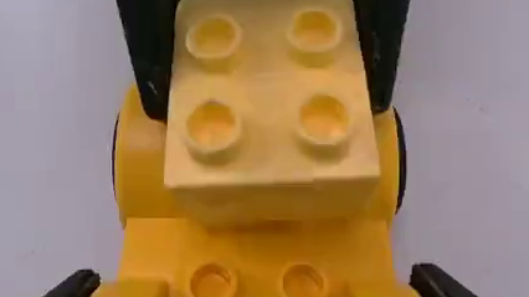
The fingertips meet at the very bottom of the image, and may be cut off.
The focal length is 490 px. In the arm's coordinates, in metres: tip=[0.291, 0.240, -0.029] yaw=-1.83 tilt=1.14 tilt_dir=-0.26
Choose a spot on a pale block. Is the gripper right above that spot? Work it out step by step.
Pale block: at (268, 92)
Where the gripper would land: (258, 295)
Offset right in the picture ≈ 0.002 m
Offset up in the picture ≈ 0.022 m
Picture right, in the arm's axes = (cos(yaw), sin(yaw)) = (cos(-1.83), sin(-1.83)) = (-0.256, -0.967)
Picture up, in the arm's axes = (-sin(yaw), cos(yaw)) = (0.967, -0.256)
Move = offset right · picture right + offset up · picture up = 0.002 · (-0.256, -0.967) + 0.022 · (0.967, -0.256) = (0.021, -0.008) m
Target = tip + move = (0.291, 0.240) + (0.021, -0.008) = (0.312, 0.232) m
Length of the move = √(0.021² + (-0.008)²) = 0.022 m
Lined up (within 0.02 m)? 0.022 ≥ 0.02, so no
